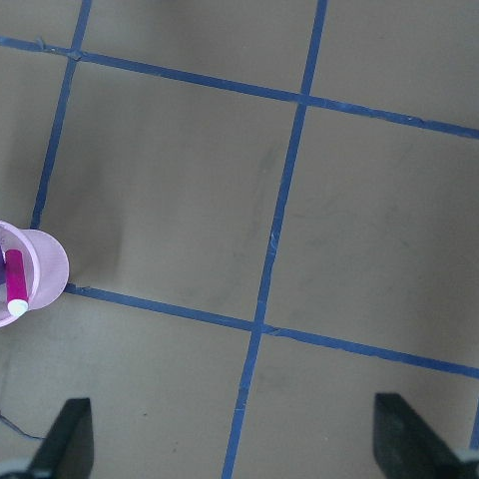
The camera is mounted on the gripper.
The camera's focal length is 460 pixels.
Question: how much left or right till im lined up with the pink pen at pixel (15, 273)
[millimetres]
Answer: left by 164 millimetres

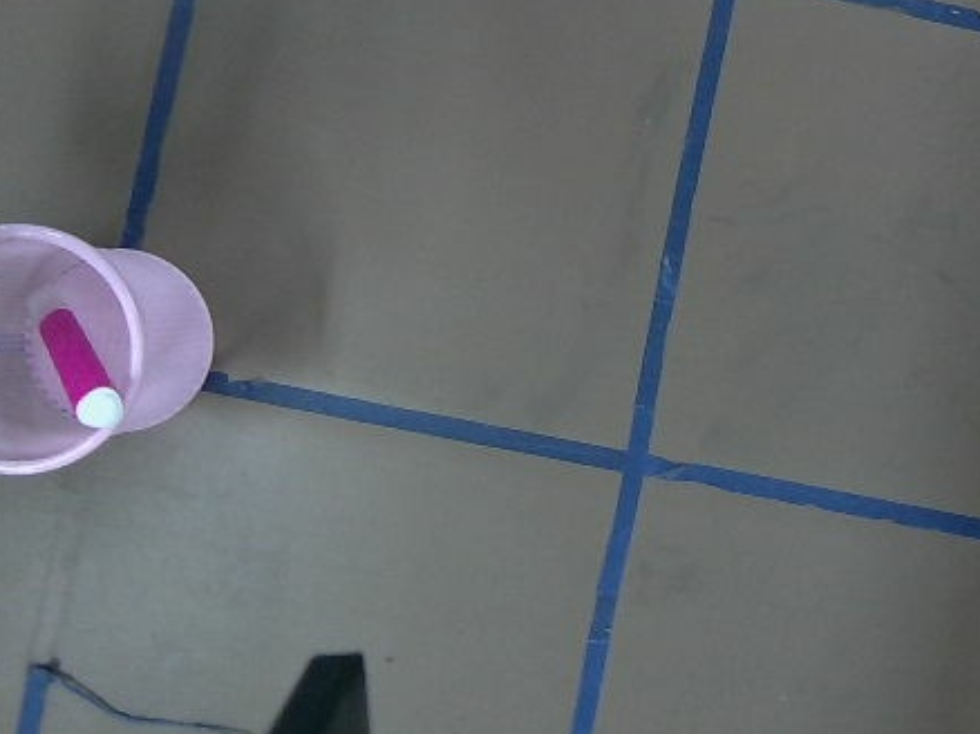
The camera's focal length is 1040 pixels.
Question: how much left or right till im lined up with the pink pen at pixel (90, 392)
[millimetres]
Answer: left by 191 millimetres

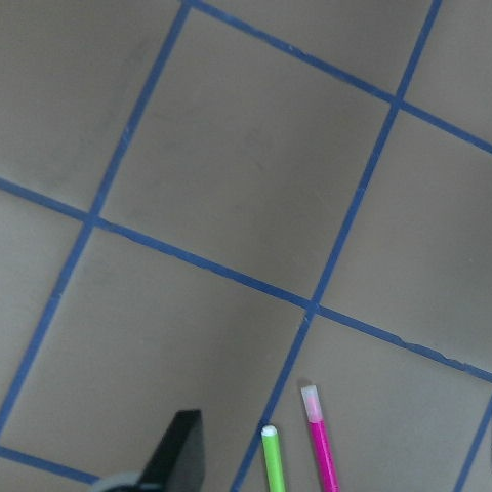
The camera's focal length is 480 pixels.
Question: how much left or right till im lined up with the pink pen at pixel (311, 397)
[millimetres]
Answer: left by 11 millimetres

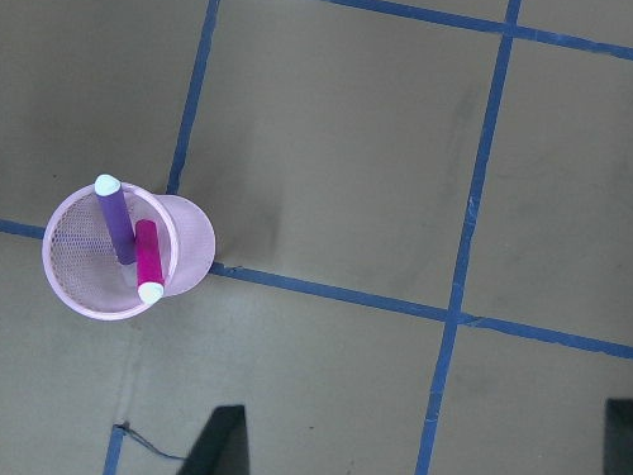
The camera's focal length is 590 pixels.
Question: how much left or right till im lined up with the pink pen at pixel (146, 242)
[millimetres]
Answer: left by 172 millimetres

